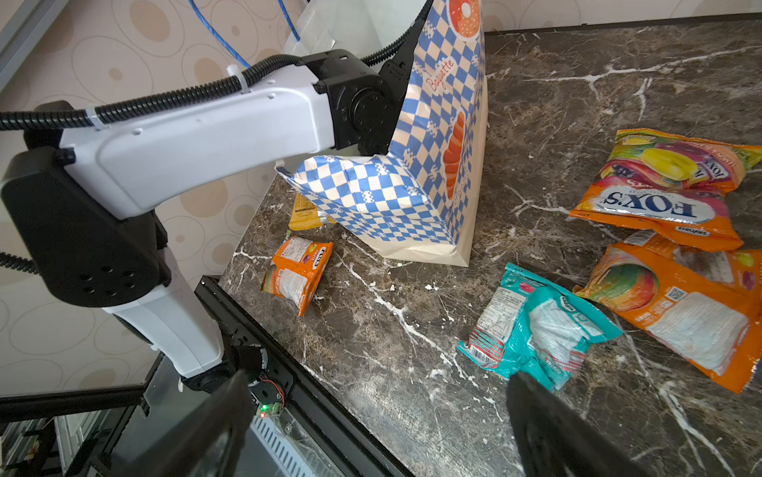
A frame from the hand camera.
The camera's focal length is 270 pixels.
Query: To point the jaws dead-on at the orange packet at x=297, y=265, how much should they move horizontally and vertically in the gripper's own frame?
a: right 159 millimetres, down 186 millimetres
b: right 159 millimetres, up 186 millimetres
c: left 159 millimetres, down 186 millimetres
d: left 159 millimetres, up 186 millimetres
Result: c
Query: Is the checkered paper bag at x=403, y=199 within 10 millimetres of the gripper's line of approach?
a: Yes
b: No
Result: b
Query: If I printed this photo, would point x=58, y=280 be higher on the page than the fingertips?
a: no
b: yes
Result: b
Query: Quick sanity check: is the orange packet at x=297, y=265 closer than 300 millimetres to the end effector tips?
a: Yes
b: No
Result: b
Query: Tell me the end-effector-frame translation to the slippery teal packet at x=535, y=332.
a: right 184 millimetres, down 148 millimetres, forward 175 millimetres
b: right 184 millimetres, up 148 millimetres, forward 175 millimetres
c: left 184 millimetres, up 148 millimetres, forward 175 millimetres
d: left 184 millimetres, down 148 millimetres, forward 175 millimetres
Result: a
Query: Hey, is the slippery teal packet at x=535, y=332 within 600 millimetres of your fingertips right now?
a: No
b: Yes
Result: b
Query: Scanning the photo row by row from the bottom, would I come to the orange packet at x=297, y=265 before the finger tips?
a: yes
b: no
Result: b
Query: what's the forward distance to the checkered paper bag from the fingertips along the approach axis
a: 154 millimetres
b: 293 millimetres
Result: a
